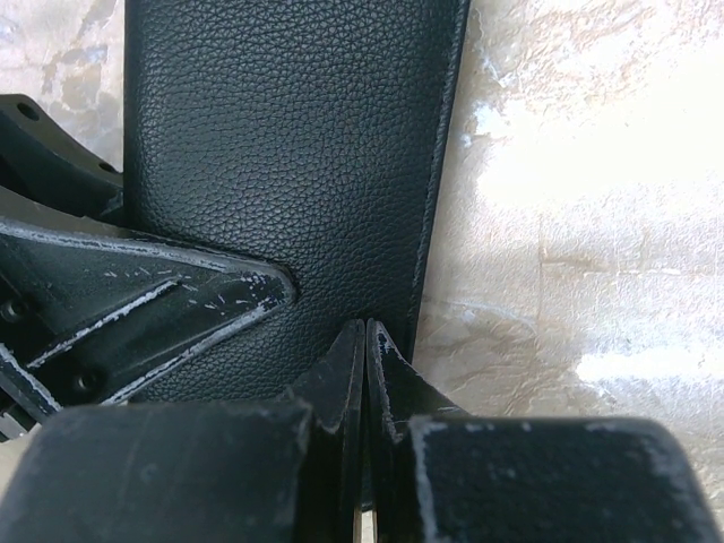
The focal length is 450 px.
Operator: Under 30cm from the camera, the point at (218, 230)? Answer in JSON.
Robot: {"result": true}
